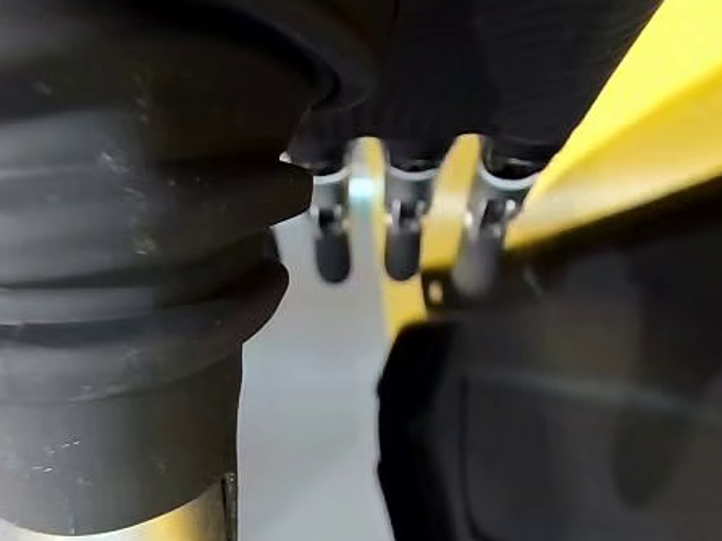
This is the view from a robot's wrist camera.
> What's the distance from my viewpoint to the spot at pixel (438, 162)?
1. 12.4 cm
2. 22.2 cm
1
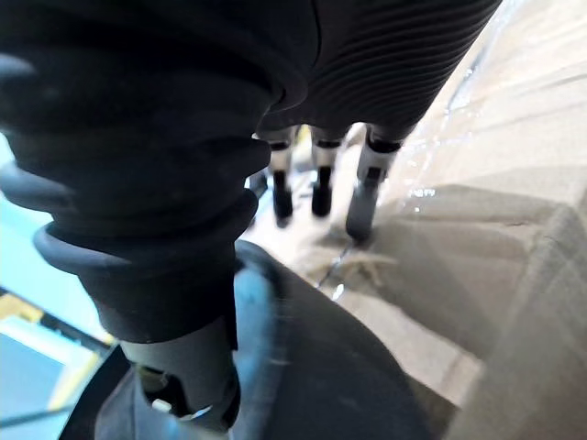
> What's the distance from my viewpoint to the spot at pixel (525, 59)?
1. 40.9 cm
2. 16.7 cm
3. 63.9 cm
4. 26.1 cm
2
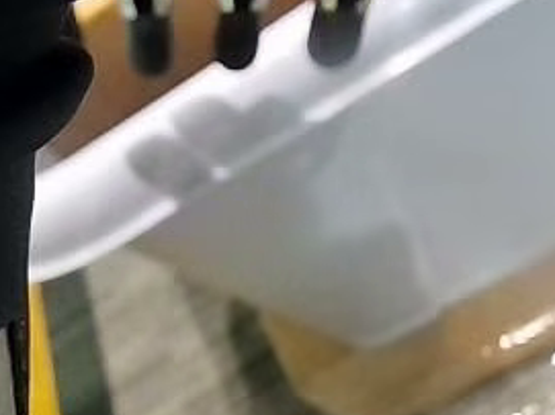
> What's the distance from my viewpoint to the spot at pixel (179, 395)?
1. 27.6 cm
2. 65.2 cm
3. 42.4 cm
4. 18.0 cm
2
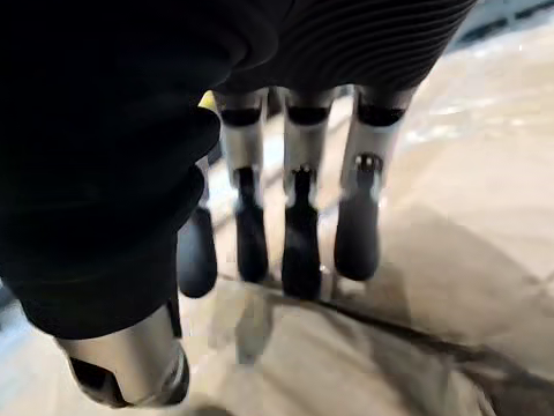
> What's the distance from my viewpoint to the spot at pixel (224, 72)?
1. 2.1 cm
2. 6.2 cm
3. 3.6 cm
2
